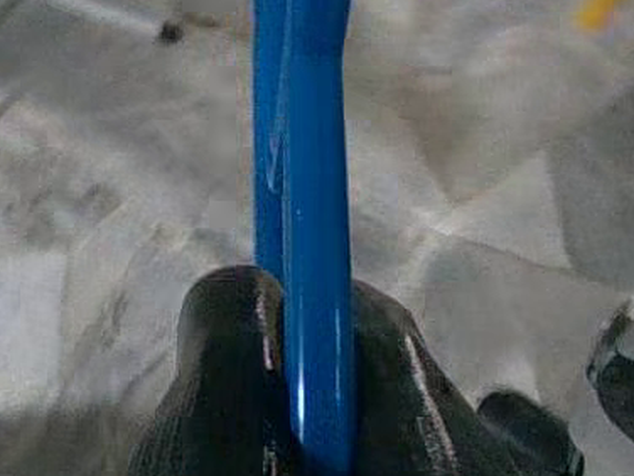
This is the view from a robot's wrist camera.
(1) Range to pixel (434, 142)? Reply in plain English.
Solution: Maybe 910 millimeters.
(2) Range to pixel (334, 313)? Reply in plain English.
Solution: Maybe 67 millimeters.
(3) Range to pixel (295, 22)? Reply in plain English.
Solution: Maybe 76 millimeters.
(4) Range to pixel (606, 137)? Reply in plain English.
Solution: Maybe 918 millimeters.
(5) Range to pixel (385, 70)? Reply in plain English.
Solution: Maybe 955 millimeters.
